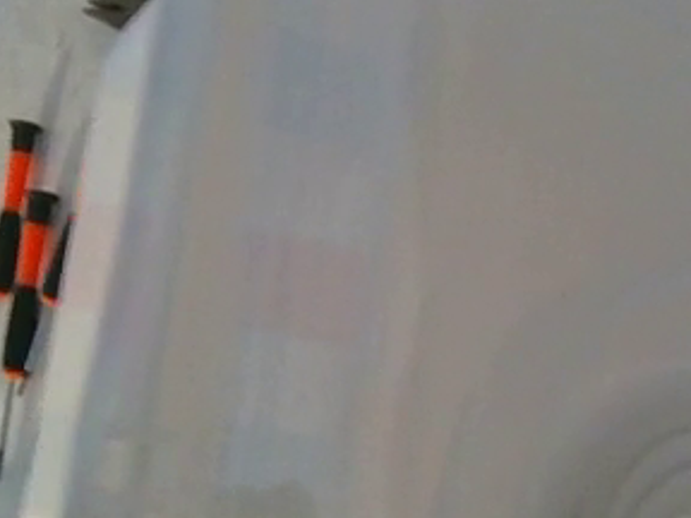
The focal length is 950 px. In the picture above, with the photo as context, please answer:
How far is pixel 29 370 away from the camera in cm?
48.6

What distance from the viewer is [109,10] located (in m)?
0.486

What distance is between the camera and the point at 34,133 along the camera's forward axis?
530 mm

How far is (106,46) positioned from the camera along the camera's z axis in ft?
1.647

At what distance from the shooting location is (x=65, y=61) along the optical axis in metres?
0.533

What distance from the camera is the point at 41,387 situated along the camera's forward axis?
473 millimetres

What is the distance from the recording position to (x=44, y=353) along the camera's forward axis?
479 millimetres
